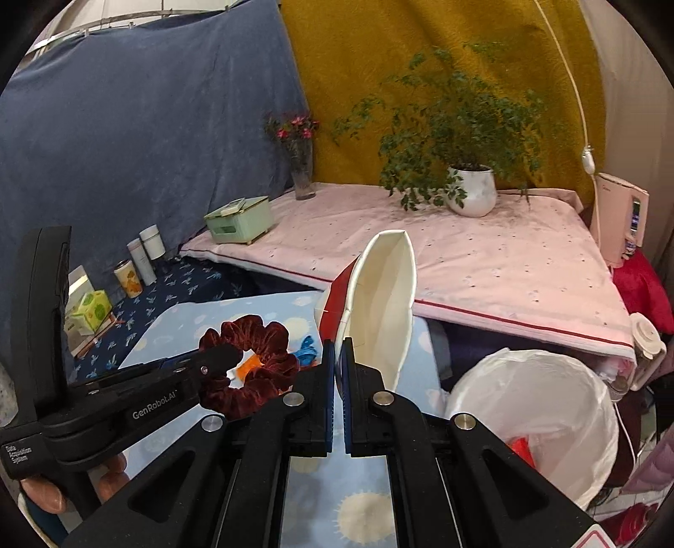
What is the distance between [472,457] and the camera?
51 millimetres

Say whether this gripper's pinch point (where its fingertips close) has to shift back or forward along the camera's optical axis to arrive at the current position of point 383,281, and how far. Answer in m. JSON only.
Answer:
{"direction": "forward", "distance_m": 0.039}

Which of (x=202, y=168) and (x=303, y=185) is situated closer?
(x=202, y=168)

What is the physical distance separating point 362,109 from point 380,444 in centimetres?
71.0

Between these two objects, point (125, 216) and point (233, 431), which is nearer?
point (233, 431)

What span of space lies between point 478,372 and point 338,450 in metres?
0.192

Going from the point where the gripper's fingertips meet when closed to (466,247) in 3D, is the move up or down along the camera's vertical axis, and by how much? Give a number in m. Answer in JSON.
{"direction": "up", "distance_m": 0.116}

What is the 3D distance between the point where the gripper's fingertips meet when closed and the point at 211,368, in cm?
8.5

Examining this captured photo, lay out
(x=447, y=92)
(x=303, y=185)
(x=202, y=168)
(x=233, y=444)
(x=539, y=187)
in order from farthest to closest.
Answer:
(x=303, y=185)
(x=202, y=168)
(x=539, y=187)
(x=447, y=92)
(x=233, y=444)

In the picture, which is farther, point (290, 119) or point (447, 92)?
point (290, 119)

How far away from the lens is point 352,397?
83 mm

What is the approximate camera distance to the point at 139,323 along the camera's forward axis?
0.625 metres

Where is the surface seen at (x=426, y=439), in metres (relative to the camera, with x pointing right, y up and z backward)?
(0.024, -0.043, -0.060)

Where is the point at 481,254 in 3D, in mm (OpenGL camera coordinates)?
(303, 62, -493)

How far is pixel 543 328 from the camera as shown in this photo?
0.301 metres

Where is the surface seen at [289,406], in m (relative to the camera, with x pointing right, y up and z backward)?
(-0.016, -0.039, -0.075)

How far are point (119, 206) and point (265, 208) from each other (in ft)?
2.037

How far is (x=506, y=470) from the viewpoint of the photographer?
4.5 centimetres

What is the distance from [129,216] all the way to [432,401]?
112.6 centimetres

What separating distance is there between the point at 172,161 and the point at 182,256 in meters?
0.406

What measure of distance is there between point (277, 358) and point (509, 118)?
0.728m

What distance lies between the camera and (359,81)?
30.95 inches

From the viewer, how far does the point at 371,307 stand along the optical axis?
0.554 feet

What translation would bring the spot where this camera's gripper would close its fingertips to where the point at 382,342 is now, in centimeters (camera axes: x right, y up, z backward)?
(2.7, -0.2, -3.8)

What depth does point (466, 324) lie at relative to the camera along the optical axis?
1.236ft

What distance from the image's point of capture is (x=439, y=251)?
53.2 centimetres

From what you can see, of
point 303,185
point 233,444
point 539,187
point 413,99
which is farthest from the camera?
point 303,185
